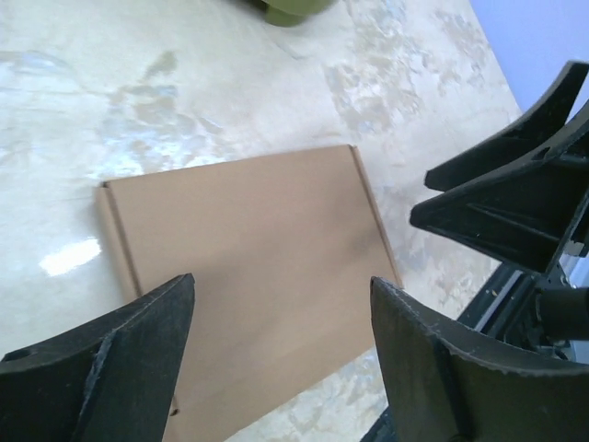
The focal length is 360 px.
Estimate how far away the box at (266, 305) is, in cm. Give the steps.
Physical size: about 15.8 cm
Edges: (224, 163), (294, 395)
Apparent size = sqrt((294 - 224)^2 + (395 - 163)^2) = 242 px
Depth = focal length * physical size / apparent size = 360 * 15.8 / 242 = 23.5 cm
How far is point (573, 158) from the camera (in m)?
0.174
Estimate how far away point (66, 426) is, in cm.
6.7
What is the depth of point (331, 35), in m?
0.371
